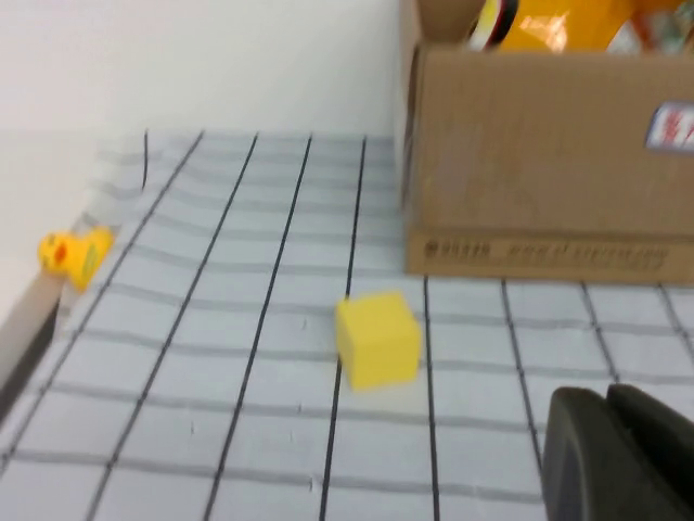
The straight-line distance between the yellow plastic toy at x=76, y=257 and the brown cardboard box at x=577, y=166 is 31.9 cm.
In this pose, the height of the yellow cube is 3.6 cm.
